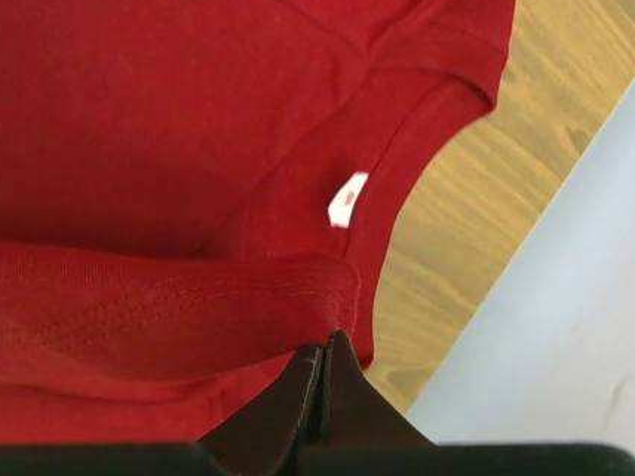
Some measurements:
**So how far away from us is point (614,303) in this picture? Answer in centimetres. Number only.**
31.5

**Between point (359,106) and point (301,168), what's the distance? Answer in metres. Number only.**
0.037

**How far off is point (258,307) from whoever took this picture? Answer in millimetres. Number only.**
194

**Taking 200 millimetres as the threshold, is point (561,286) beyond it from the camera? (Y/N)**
Y

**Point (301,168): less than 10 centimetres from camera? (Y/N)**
N

